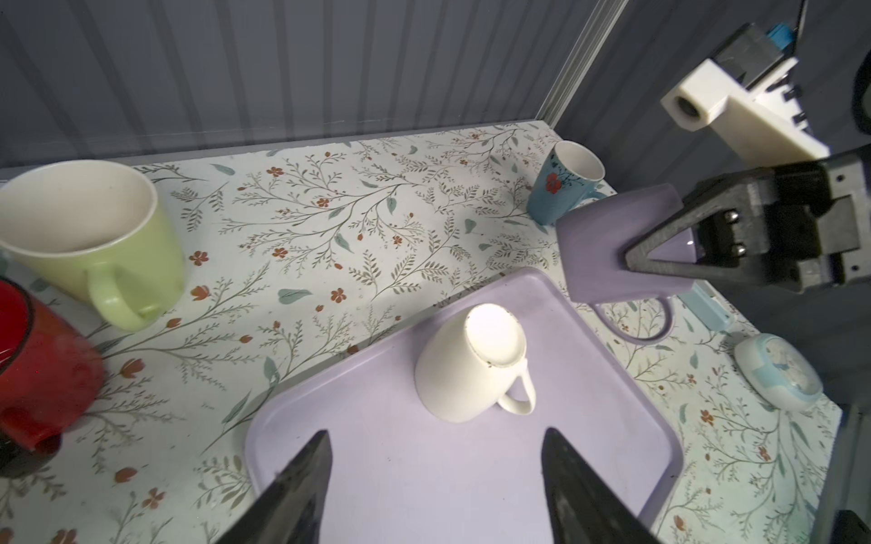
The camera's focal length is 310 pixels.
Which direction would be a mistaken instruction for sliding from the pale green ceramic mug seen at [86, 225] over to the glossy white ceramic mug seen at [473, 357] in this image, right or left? left
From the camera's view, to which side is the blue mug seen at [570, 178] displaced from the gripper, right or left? right
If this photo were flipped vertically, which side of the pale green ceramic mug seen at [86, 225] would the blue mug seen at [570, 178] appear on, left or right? right
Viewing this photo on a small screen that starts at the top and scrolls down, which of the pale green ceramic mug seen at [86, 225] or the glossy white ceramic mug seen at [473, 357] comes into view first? the pale green ceramic mug
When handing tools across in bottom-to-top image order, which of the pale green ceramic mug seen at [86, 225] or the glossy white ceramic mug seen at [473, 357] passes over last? the pale green ceramic mug
